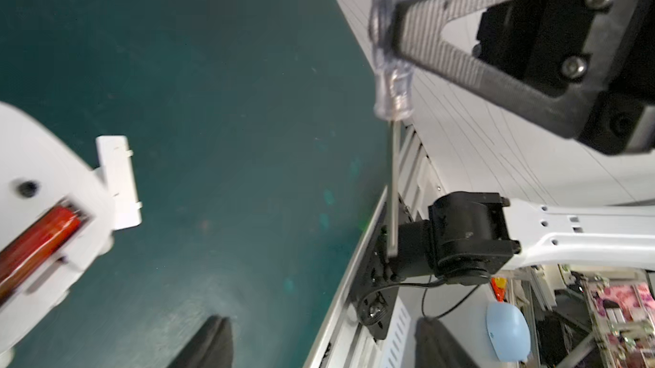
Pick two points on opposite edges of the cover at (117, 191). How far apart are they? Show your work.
True size ≈ 5.7 cm
Endpoints: (108, 135), (124, 228)
Size in the image = √((124 − 108)² + (228 − 135)²) = 94 px
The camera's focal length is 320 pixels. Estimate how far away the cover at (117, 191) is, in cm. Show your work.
Depth = focal length × true size ÷ size in the image = 320 × 5.7 ÷ 94 = 19.4 cm
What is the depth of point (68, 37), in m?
0.21
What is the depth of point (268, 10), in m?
0.39
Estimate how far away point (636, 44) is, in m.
0.10
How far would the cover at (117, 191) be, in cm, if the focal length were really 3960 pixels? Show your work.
Depth = focal length × true size ÷ size in the image = 3960 × 5.7 ÷ 94 = 240.1 cm
